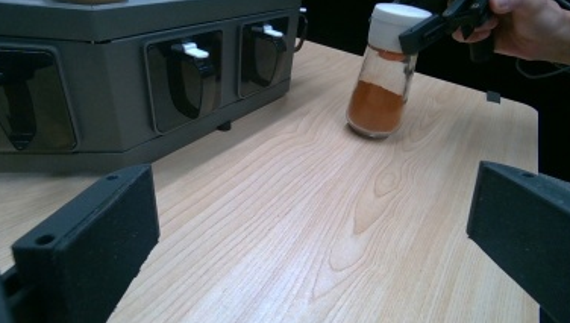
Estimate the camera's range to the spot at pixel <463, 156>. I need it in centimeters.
40 centimeters
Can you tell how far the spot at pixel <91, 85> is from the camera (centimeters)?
25 centimeters
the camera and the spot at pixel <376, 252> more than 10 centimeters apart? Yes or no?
yes
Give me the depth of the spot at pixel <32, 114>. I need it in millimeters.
250 millimeters
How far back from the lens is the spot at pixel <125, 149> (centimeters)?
29 centimeters
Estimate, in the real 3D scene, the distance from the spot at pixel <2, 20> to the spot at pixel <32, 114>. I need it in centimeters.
7 centimeters
